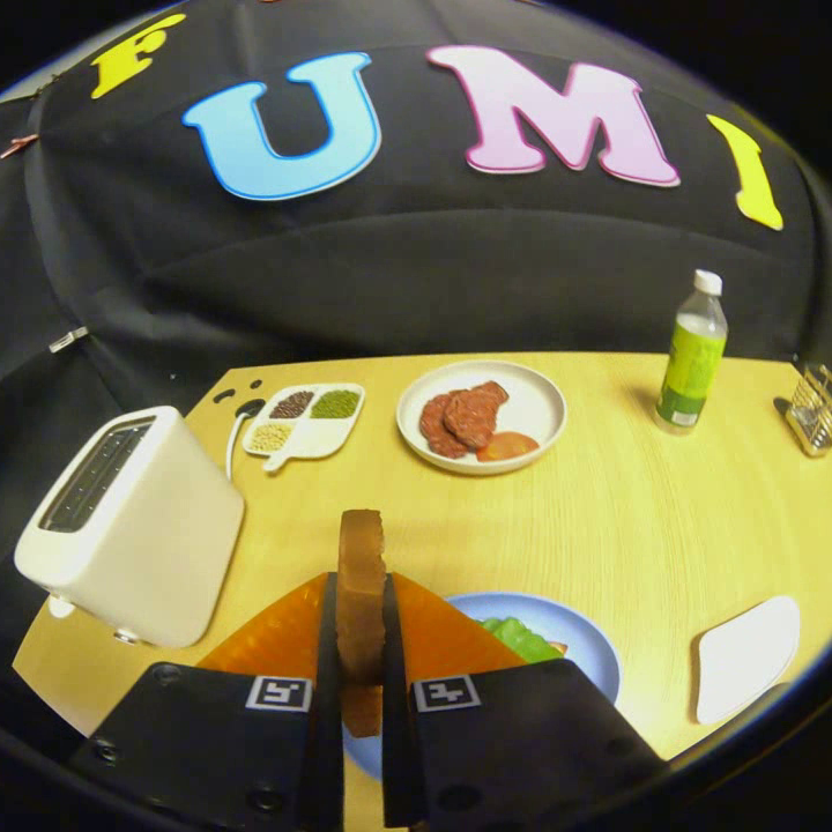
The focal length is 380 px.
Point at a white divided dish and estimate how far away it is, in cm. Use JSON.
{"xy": [339, 433], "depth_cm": 45.4}
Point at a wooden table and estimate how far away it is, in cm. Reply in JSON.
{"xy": [656, 520], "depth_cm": 26.6}
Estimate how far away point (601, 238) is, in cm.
40.7
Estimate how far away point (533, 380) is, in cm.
45.0
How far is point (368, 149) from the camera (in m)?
0.390
